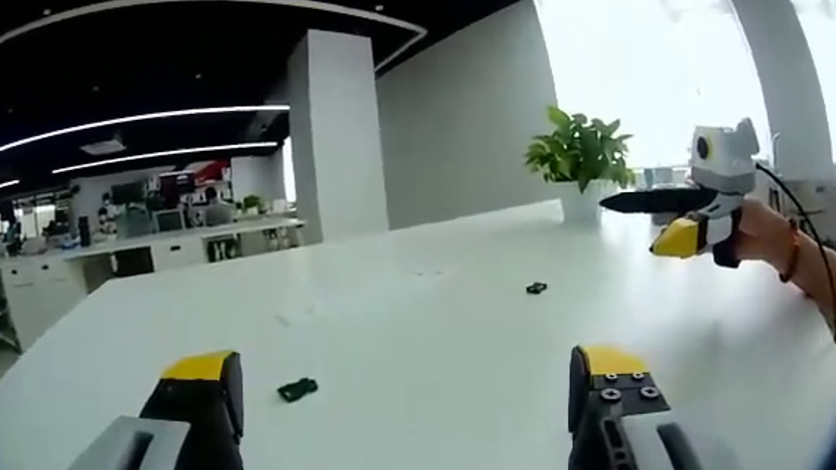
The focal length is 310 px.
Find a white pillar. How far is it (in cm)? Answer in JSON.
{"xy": [332, 84], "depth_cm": 267.6}
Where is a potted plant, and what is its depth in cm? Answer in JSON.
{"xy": [582, 155], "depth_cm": 79.5}
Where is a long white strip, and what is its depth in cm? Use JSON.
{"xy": [240, 147], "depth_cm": 488.7}
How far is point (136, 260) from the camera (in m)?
1.58
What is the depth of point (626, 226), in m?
0.66
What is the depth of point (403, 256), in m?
0.66
